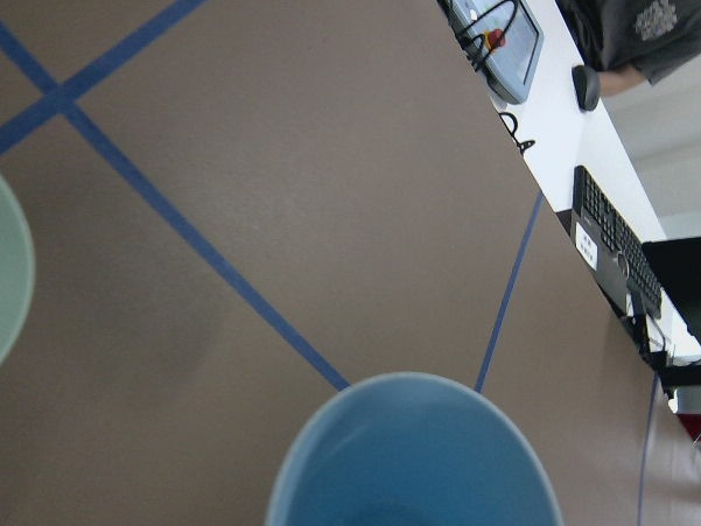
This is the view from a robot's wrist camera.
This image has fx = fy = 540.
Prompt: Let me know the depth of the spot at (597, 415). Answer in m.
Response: Around 0.659m

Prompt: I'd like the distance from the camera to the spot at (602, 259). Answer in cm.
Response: Around 83.0cm

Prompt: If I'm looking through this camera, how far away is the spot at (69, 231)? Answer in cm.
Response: Around 27.0cm

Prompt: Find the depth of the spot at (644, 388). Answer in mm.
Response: Around 785mm

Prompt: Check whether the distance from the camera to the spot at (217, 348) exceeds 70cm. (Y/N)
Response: N

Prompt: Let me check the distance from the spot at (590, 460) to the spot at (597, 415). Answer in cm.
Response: Around 6.1cm

